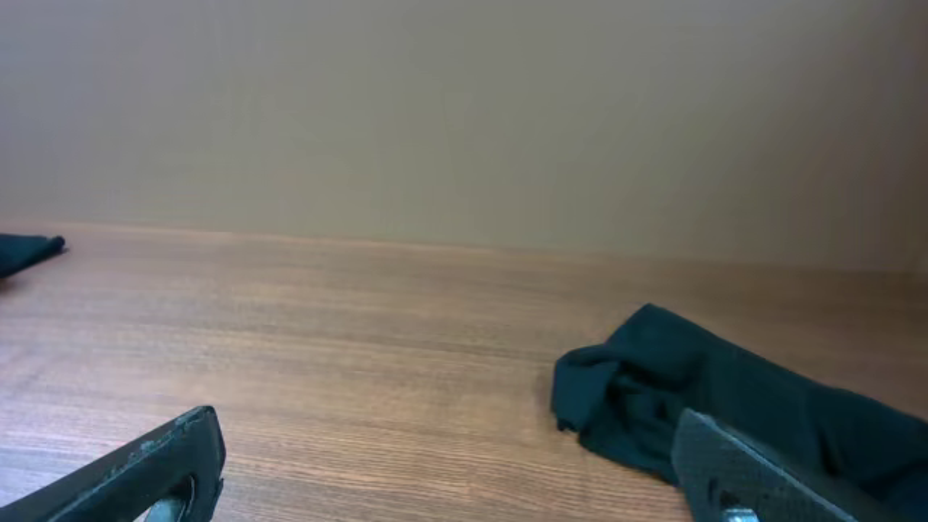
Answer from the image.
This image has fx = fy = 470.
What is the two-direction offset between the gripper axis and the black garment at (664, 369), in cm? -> You'd move 14.8 centimeters to the right and 14.2 centimeters down.
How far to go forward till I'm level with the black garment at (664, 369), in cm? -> Close to 20.6 centimeters.
